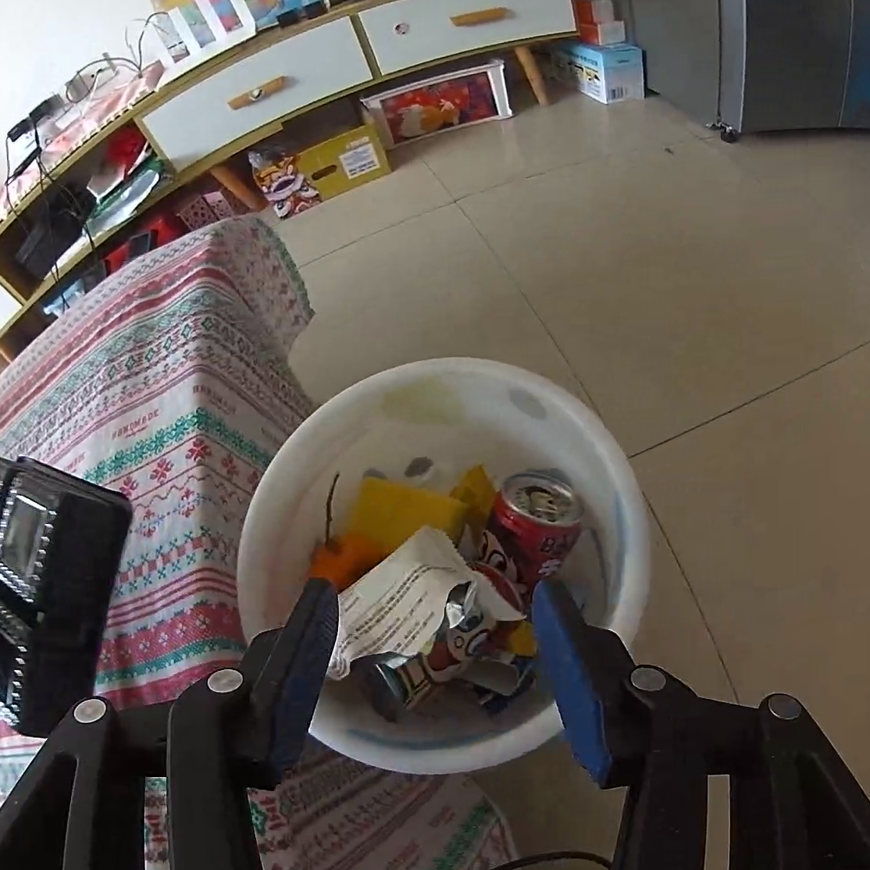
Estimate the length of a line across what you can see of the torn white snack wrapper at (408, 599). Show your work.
Actual size ≈ 4.4 cm
Edges: (393, 553), (425, 646)
Size in pixels = sqrt((425 - 393)^2 + (646 - 553)^2) = 98 px
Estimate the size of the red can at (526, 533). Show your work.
Actual size ≈ 5.9 cm
Edges: (502, 572), (559, 480)
Size in pixels = sqrt((559 - 502)^2 + (572 - 480)^2) = 108 px
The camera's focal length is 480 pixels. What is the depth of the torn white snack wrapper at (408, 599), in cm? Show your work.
Depth = focal length * actual size / size in pixels = 480 * 4.4 / 98 = 21.6 cm
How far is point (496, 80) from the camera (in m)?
0.847
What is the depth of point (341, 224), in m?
0.855
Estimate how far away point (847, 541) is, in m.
0.396
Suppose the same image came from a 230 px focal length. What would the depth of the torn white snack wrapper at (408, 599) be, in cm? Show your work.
Depth = focal length * actual size / size in pixels = 230 * 4.4 / 98 = 10.3 cm
